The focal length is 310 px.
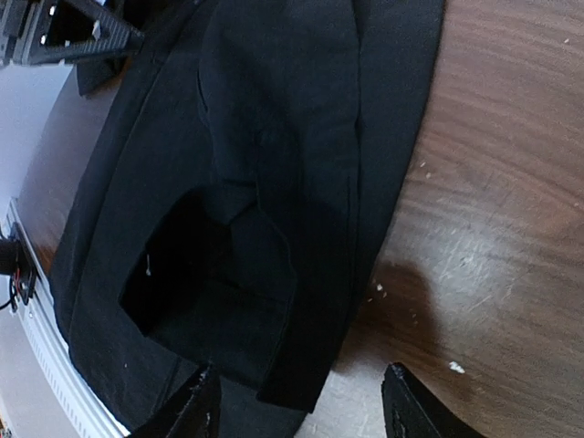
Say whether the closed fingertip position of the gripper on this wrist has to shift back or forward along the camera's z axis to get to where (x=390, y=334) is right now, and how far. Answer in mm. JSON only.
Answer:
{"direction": "forward", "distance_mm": 57}

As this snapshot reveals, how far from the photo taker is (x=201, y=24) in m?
0.277

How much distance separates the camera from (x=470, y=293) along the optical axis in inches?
5.37

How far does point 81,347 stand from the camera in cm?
25.2

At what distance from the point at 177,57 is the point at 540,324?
1.215 ft

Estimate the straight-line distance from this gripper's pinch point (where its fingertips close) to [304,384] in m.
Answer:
0.034

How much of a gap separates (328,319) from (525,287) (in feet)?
0.337

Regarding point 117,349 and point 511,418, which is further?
point 117,349

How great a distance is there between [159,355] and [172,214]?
5.06 inches

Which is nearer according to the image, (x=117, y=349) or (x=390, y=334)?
(x=390, y=334)

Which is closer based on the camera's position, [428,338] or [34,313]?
[428,338]

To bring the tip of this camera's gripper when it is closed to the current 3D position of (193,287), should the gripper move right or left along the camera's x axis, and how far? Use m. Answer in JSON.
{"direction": "left", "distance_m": 0.063}

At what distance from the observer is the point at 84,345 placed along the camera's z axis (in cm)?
25.0

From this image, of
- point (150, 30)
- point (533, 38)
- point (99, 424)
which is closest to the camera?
point (533, 38)

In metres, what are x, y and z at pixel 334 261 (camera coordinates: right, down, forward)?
(0.020, 0.023, 0.159)

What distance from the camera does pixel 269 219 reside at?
14.9cm

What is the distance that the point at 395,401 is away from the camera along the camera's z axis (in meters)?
0.083

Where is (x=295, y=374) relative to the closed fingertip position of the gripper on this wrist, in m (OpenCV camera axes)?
(-0.002, 0.011, 0.026)

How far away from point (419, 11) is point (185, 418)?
0.253 metres

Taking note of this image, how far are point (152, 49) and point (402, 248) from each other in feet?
1.145

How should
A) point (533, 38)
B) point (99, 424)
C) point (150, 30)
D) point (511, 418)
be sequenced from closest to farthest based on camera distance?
1. point (511, 418)
2. point (533, 38)
3. point (99, 424)
4. point (150, 30)

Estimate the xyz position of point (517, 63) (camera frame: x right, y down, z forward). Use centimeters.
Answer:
(13.9, -9.7, 14.3)

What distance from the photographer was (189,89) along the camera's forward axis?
0.839 feet

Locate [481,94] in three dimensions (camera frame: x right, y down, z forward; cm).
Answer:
(11.0, -7.3, 15.2)

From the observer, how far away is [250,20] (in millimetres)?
200

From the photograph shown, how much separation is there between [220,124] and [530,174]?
182mm

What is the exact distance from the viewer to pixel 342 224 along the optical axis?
16.8 centimetres
